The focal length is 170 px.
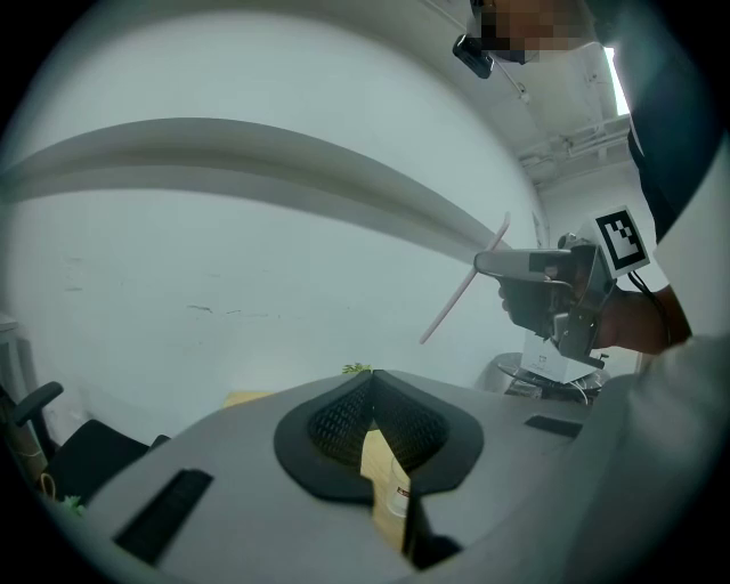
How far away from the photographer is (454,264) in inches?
35.50

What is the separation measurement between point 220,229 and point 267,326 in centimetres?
32.9

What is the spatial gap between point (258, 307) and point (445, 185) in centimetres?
84.7

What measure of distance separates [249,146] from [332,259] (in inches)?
18.64

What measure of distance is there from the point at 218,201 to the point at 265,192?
0.503ft

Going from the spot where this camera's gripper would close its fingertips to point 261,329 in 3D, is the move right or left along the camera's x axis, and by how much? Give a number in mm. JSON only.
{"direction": "left", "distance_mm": 320}

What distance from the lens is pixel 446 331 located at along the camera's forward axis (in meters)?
0.85

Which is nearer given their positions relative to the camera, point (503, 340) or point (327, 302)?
point (327, 302)

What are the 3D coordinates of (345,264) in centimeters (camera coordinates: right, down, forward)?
(-7.5, -9.4, 59.6)

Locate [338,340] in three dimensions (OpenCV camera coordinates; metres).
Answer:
(-0.097, 0.171, 0.572)

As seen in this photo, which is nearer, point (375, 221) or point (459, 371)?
point (375, 221)

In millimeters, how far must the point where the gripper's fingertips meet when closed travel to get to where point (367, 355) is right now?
549

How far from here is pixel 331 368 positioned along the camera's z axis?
0.56 meters

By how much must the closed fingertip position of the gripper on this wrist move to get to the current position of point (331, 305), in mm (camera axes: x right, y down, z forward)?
(-125, -5, 456)

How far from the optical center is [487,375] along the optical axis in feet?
3.65

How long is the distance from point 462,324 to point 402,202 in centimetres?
74.8

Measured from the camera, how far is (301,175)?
527mm

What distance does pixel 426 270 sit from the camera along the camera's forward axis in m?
0.79

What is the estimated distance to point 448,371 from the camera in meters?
0.86

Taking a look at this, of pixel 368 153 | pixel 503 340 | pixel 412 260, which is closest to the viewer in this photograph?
pixel 368 153

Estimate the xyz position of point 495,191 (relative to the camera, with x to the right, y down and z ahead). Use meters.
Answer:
(0.883, -0.683, 0.914)

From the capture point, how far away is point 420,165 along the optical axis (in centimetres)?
56.6

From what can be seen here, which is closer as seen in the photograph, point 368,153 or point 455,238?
point 368,153

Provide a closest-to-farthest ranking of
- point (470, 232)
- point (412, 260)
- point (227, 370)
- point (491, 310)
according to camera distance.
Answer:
1. point (227, 370)
2. point (412, 260)
3. point (470, 232)
4. point (491, 310)

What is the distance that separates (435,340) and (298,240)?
750 mm

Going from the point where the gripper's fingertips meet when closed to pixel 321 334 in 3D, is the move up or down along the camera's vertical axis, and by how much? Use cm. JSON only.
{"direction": "down", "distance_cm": 9.2}

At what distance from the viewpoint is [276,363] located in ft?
1.56
